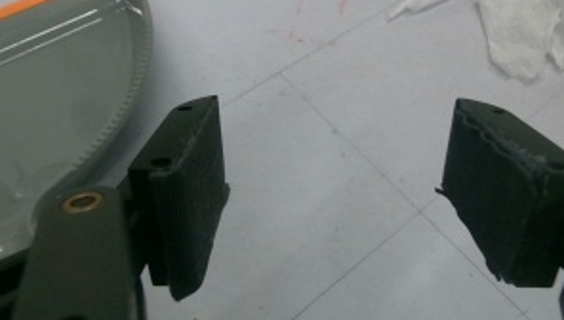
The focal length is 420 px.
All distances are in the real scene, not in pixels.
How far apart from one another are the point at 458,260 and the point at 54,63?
0.204 meters

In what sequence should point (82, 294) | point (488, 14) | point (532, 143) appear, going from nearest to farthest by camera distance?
1. point (82, 294)
2. point (532, 143)
3. point (488, 14)

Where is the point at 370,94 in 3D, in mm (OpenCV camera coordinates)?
(42, -31, 191)

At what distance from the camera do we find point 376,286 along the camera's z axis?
0.482ft

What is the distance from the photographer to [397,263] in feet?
0.494

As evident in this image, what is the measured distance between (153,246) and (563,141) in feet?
0.572

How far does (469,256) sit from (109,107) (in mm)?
166

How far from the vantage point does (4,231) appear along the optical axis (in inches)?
6.37

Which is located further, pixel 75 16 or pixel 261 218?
pixel 75 16

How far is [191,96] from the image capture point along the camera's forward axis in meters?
0.196

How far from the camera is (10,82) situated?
0.669 feet

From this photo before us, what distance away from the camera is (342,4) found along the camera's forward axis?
0.222 m

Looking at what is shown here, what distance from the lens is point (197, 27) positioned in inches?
8.65

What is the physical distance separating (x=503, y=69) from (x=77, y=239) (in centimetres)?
19.6

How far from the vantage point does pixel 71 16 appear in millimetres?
224

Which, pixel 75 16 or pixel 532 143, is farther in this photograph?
pixel 75 16

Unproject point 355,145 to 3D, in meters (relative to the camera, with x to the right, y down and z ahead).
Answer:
(0.032, -0.006, 0.178)

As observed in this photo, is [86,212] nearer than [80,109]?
Yes

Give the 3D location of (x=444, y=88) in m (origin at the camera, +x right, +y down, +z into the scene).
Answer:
(0.077, -0.034, 0.190)

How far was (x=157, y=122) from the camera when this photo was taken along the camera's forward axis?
0.189 meters

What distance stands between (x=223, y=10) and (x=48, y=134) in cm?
10.6

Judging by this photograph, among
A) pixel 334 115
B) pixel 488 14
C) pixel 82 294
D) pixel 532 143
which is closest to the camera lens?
pixel 82 294

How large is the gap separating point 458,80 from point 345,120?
5.9 cm
